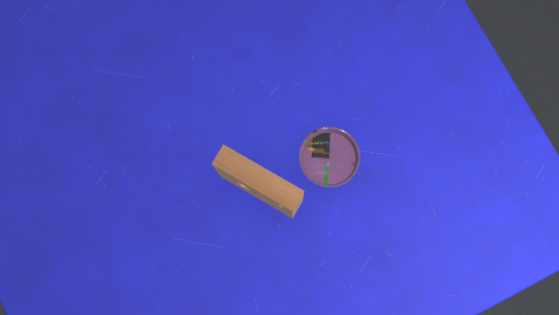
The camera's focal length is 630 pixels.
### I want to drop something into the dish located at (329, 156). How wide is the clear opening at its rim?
about 68 mm

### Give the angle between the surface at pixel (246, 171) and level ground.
about 0°

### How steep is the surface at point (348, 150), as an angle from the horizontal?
about 1°

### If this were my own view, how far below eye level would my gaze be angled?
about 80°

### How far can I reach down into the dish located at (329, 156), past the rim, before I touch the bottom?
about 11 mm

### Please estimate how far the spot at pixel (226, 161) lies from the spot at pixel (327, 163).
about 143 mm

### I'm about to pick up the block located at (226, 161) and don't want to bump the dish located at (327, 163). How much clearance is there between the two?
about 23 mm

